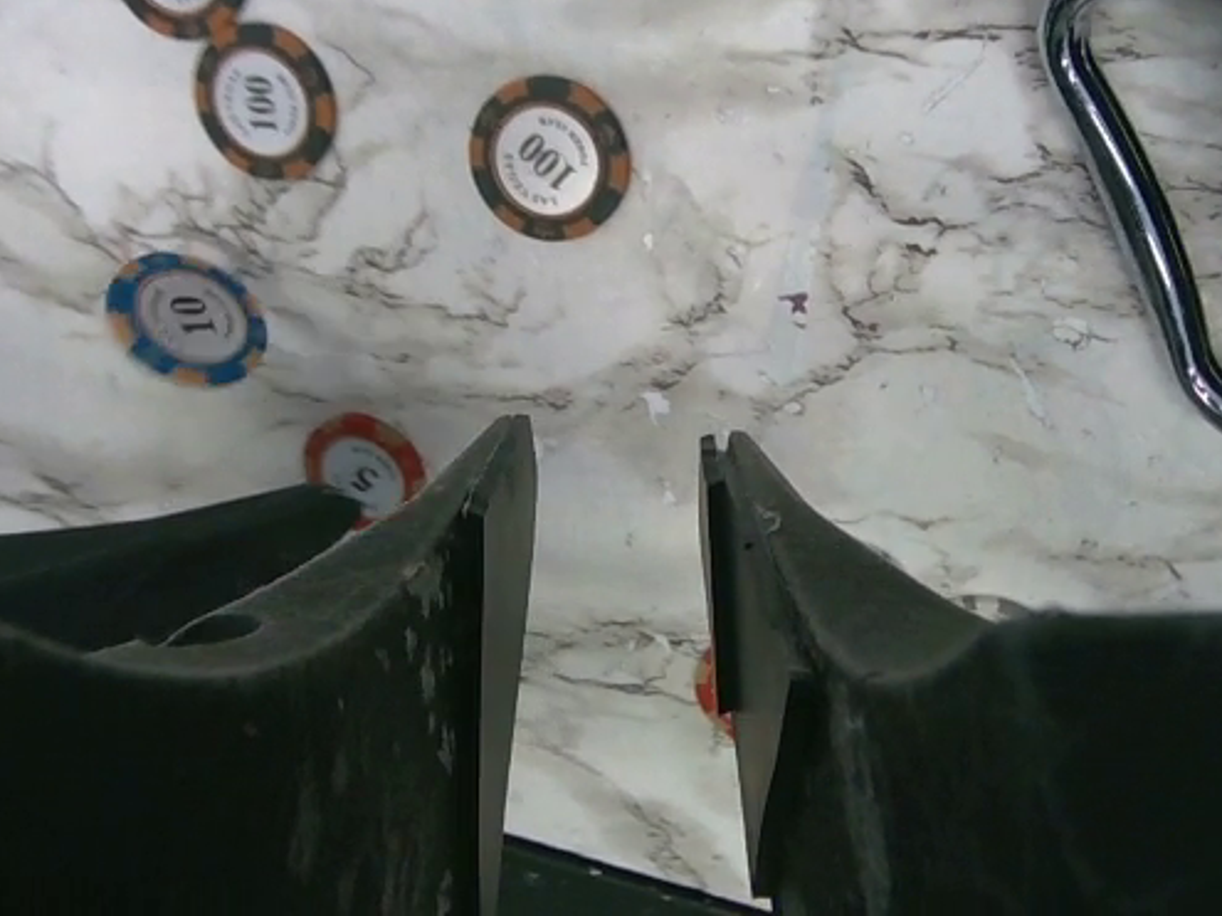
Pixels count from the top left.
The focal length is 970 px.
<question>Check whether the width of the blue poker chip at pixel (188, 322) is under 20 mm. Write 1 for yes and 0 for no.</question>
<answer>0</answer>
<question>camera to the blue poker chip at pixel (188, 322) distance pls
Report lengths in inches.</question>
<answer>11.1</answer>
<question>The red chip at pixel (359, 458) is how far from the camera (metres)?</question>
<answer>0.284</answer>
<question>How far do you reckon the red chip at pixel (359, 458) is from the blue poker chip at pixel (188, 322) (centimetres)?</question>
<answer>6.3</answer>
